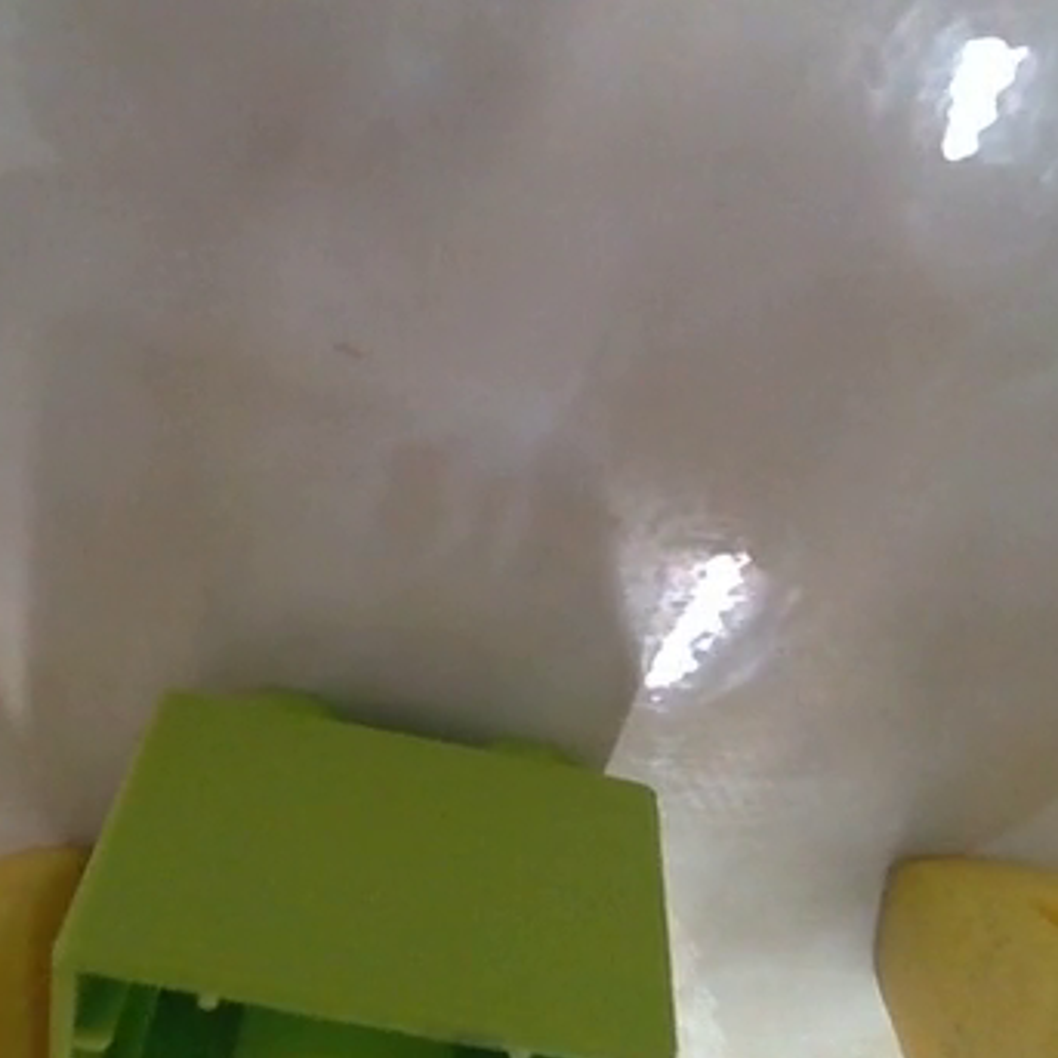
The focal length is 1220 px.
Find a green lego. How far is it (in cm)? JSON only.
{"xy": [356, 951], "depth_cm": 6.3}
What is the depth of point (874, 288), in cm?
6.3
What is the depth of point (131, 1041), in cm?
7.5
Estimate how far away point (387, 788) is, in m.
0.071
